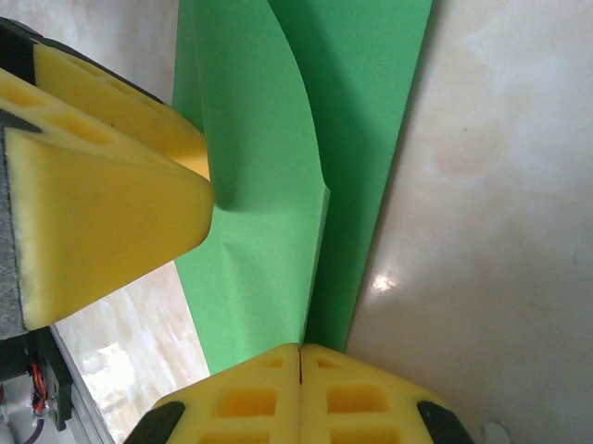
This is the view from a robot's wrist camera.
I'd like to know the distance between the spot at <212, 53> and the spot at <187, 351>. I need it in millimetres. Reply in plain English. The distance from the spot at <212, 53> to the spot at <187, 351> is 116 millimetres.
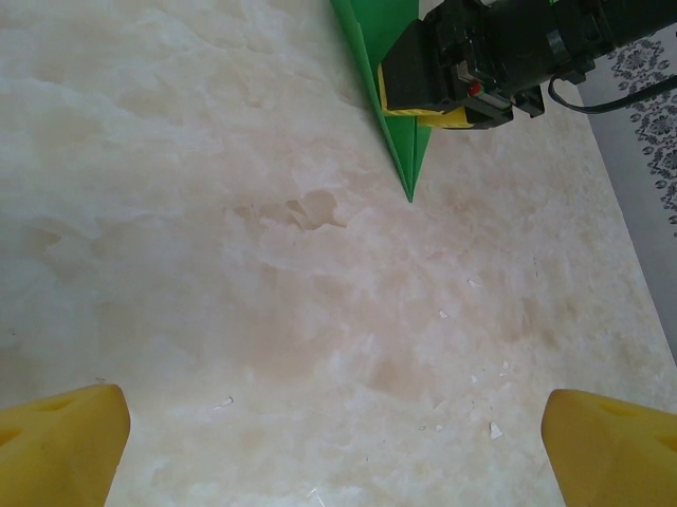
I'd like to know the distance between the spot at <326, 480> and the spot at <403, 461>. I need it in millimetres. Reply in plain English. The distance from the spot at <326, 480> to the spot at <403, 461> is 59 millimetres.
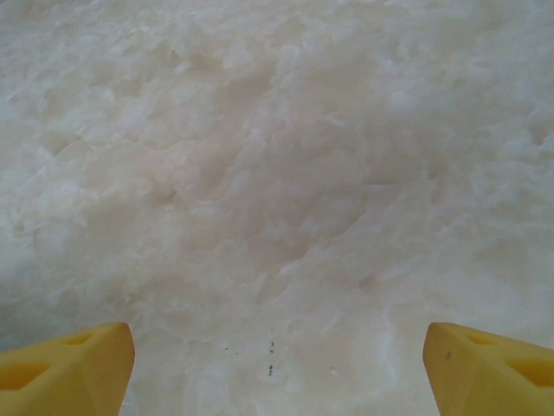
I'd like to know the distance between the spot at <22, 300> and the spot at <425, 193>. I need it in millimetres. Reply in plain English. The distance from the spot at <22, 300> to the spot at <425, 193> is 332 millimetres.
